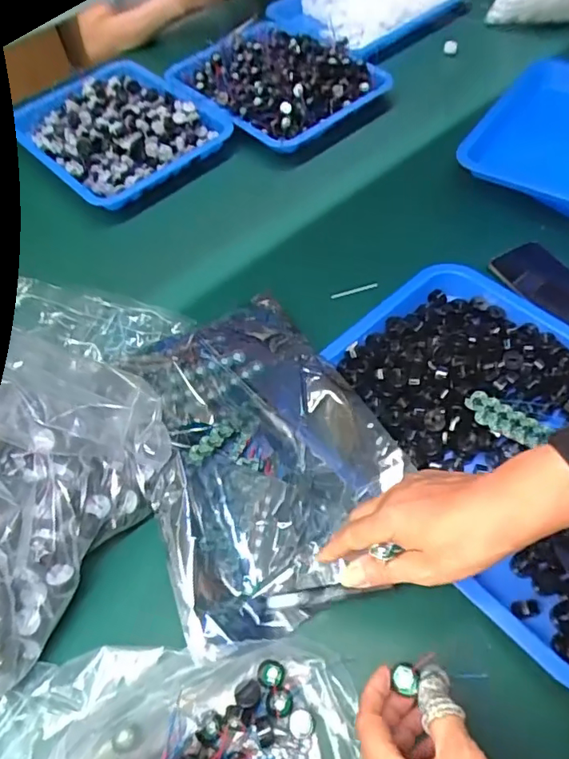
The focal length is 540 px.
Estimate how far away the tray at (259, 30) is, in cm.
80.7
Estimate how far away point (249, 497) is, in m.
0.489
